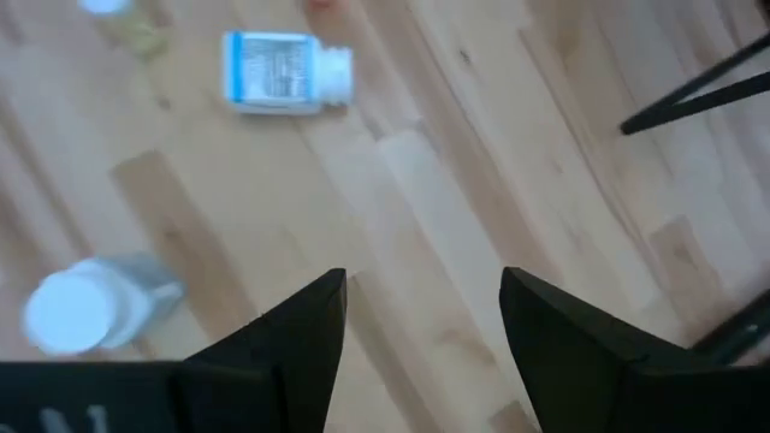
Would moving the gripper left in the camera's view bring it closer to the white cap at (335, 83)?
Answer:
yes
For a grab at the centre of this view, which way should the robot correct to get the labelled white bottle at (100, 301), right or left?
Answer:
left
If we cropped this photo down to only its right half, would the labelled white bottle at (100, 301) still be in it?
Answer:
no
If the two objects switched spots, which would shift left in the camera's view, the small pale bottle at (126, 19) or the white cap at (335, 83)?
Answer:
the white cap
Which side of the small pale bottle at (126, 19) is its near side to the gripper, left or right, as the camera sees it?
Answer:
right
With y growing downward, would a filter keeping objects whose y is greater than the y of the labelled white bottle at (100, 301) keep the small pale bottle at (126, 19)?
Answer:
no
